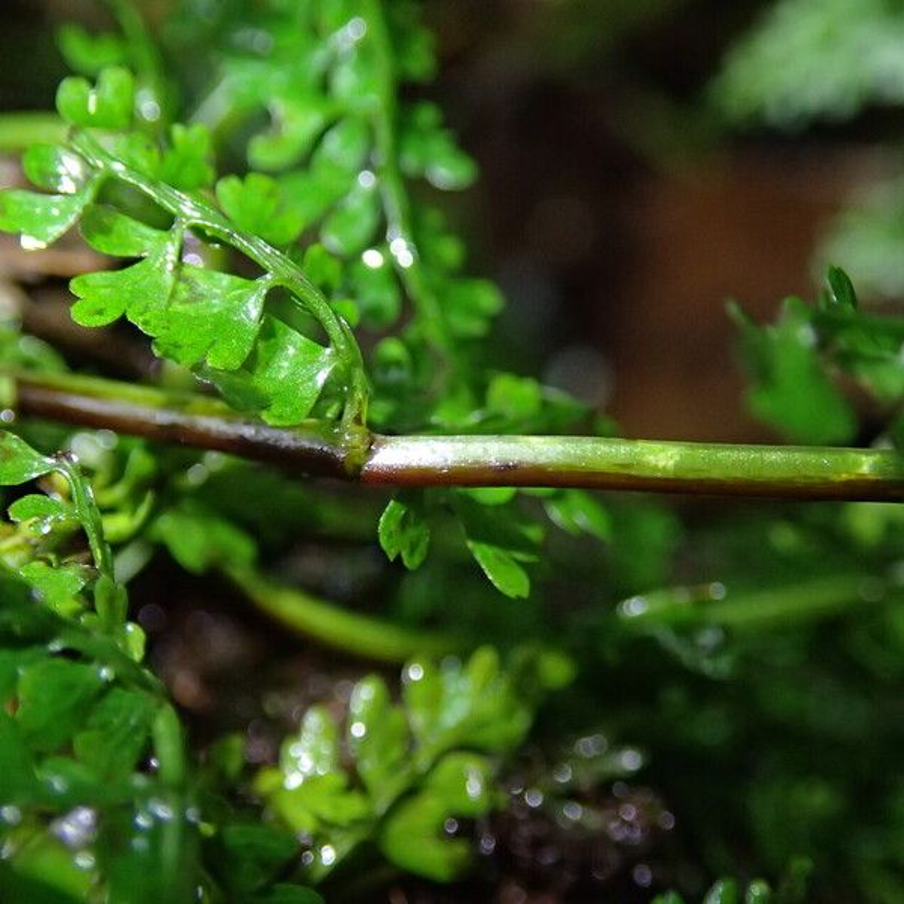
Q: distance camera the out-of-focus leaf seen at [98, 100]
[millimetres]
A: ~106 mm.
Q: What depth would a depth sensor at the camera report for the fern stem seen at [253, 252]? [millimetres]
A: ~99 mm.
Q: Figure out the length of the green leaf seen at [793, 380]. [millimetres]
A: ~13 mm.
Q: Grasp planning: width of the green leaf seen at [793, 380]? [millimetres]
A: ~6 mm.
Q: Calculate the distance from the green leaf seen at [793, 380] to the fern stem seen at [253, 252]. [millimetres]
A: ~50 mm.
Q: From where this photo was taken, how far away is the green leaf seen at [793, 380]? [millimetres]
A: ~132 mm.
